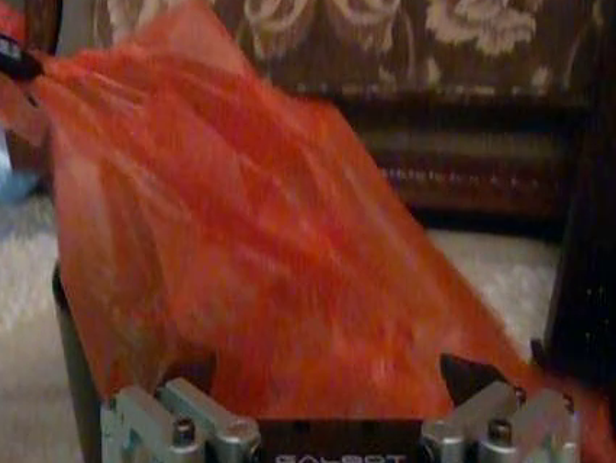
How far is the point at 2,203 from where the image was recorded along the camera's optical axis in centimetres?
120.2

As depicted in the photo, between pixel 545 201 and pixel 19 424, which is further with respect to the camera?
pixel 545 201

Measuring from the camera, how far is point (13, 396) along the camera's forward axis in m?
0.715

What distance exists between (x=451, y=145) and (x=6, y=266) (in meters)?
0.953

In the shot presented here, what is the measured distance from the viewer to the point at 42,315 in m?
0.863

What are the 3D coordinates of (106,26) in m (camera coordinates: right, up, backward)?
(-0.400, 0.305, -0.917)

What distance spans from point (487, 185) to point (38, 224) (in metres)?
1.038

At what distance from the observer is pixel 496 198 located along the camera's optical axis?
974 mm

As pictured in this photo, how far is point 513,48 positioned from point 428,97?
154mm

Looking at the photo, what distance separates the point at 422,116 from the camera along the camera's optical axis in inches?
37.63

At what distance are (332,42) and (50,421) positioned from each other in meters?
0.649

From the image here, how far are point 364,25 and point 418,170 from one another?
267 mm

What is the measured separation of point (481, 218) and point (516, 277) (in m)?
0.193

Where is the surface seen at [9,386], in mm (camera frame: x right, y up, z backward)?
(-467, -182, -731)

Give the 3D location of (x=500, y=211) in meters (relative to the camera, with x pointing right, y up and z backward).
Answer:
(0.399, 0.032, -0.979)

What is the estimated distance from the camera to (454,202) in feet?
3.239

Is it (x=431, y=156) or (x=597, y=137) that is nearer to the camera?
(x=597, y=137)

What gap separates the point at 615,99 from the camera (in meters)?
0.529

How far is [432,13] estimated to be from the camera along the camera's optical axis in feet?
2.679

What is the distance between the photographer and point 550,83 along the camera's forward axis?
2.656 ft

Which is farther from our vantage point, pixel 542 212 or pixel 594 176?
pixel 542 212
